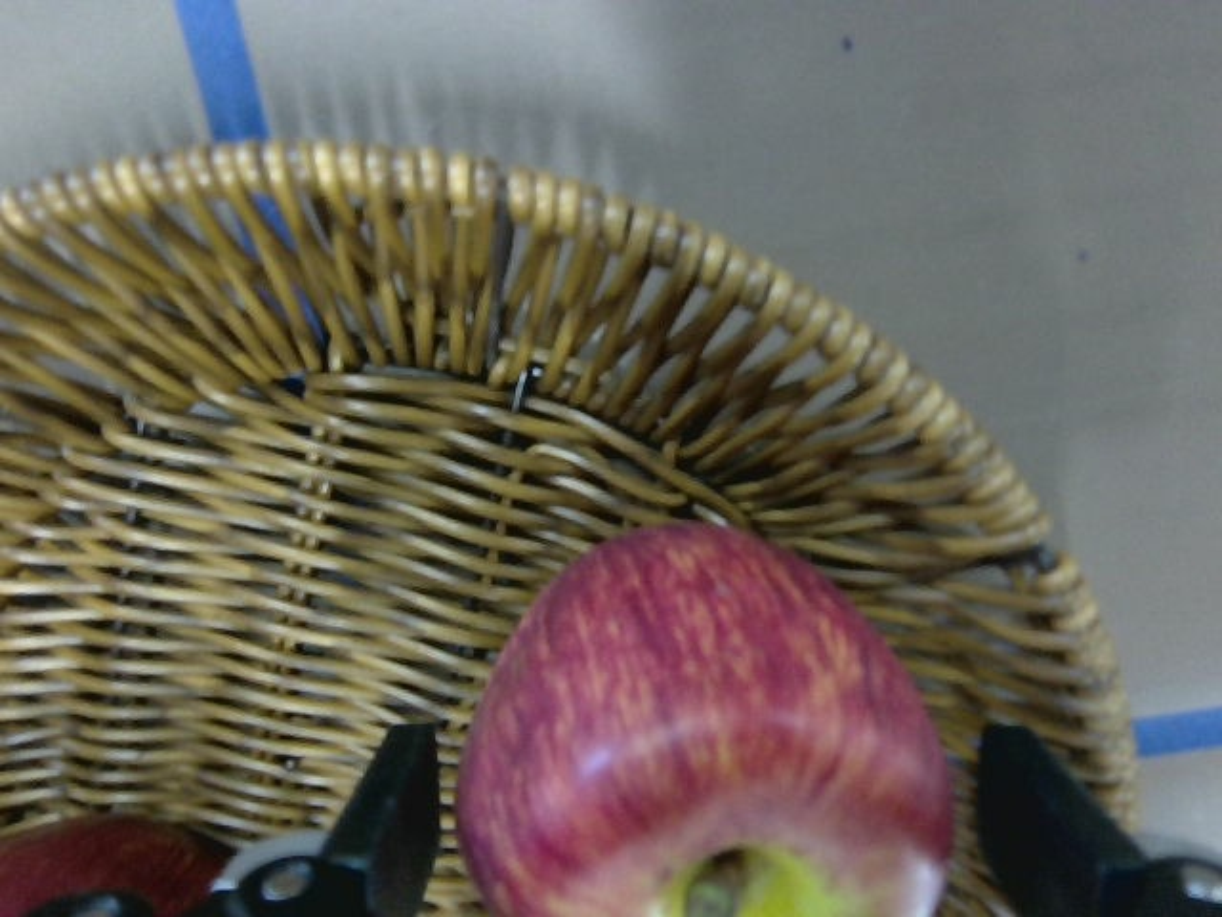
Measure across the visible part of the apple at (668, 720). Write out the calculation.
Physical size: about 6.2 cm
Opposite edges: (474, 720), (928, 720)
Size in the image = 928 - 474 = 454 px
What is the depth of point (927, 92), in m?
0.148
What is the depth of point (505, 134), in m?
0.150
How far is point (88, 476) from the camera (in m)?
0.167
